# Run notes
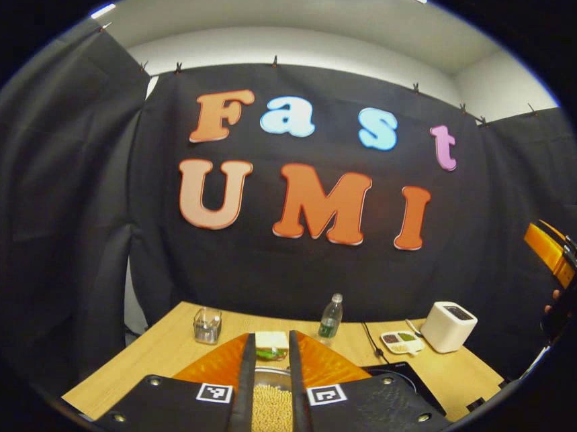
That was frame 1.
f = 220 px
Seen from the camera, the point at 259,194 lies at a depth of 0.715 meters.
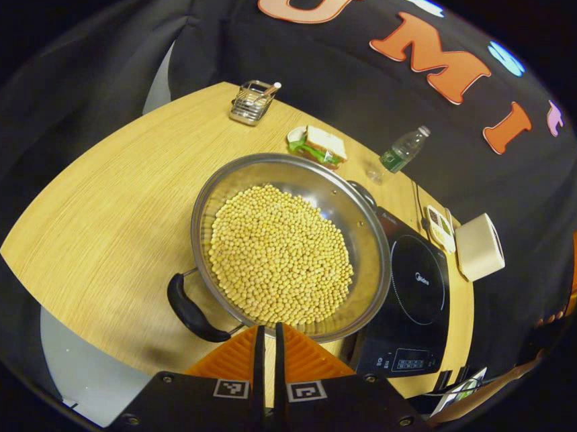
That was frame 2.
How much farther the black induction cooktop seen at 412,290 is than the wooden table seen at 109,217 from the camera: 0.098 meters.
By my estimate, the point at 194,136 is 0.356 meters from the camera.
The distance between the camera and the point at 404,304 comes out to 0.273 meters.
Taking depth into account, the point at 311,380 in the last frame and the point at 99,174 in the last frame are 0.366 meters apart.
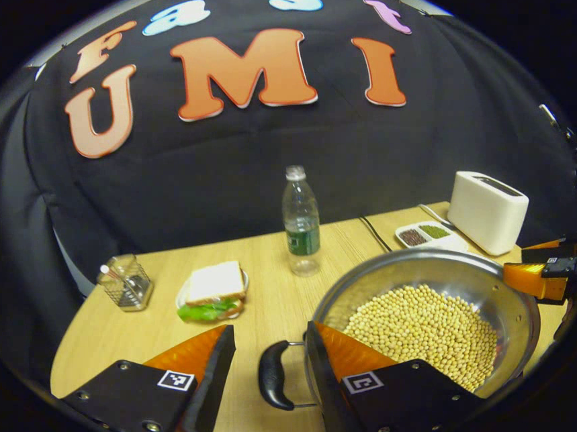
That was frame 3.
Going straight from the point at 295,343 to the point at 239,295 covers 0.113 meters.
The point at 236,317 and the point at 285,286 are 0.097 meters apart.
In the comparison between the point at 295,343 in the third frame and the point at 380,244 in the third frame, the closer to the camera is the point at 295,343 in the third frame.
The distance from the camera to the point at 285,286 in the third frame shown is 0.323 meters.
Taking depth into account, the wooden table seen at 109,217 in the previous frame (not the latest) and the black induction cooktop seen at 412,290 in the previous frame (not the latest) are 0.473 meters apart.
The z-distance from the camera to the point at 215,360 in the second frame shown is 0.076 meters.
